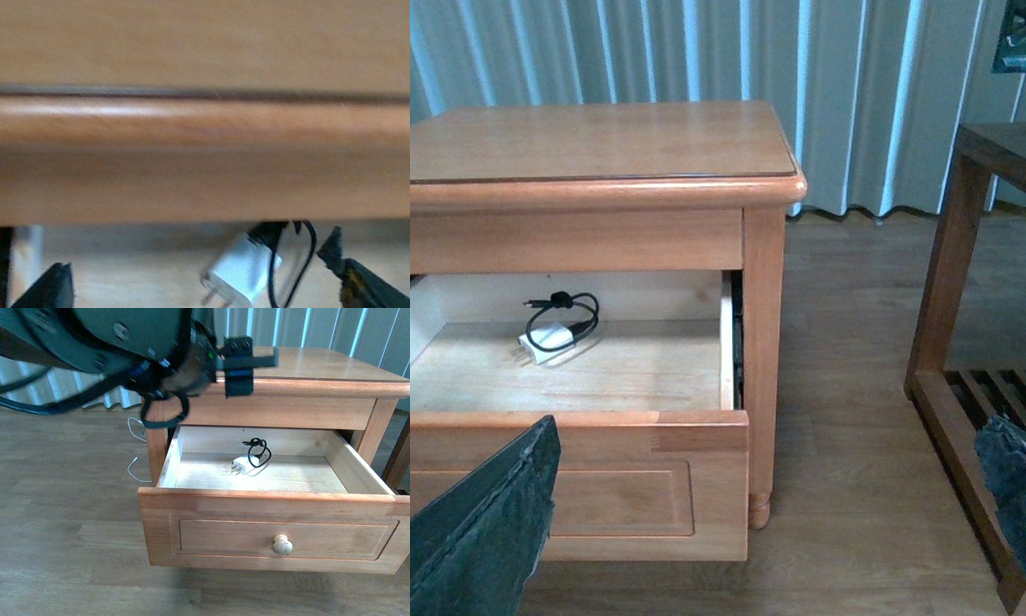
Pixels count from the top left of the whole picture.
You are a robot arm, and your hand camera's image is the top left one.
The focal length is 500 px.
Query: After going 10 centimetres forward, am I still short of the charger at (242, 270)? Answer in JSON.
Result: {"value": true}
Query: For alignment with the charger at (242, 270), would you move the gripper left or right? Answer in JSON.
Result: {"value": "right"}
